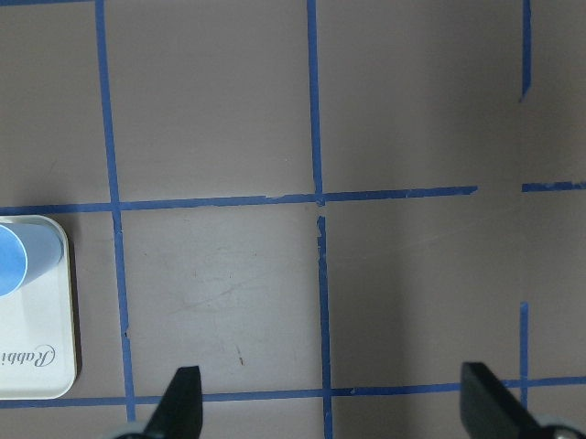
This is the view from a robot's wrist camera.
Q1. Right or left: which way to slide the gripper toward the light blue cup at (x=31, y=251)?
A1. Left.

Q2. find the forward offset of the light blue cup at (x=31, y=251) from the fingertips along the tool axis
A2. 26.8 cm.

